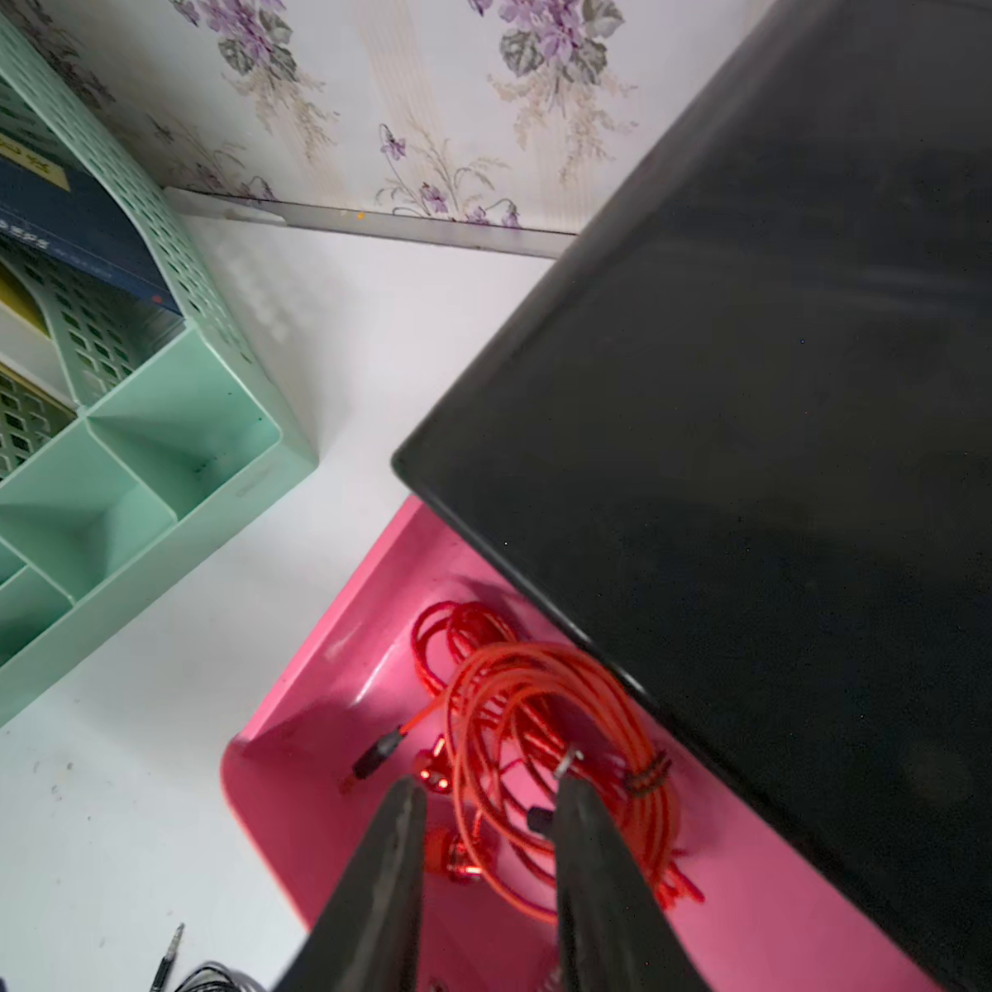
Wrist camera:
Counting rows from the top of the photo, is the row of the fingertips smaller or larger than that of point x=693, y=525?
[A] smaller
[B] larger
[B] larger
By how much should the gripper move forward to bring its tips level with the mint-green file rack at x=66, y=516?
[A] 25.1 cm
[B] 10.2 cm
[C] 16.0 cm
[A] 25.1 cm
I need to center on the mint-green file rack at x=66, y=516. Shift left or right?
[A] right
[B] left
[B] left
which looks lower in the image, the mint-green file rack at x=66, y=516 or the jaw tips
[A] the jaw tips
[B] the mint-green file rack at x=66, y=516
[A] the jaw tips
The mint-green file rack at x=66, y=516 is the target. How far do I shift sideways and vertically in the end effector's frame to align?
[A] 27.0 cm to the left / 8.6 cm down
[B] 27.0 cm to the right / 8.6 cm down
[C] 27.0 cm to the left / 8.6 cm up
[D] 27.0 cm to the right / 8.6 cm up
[A] 27.0 cm to the left / 8.6 cm down
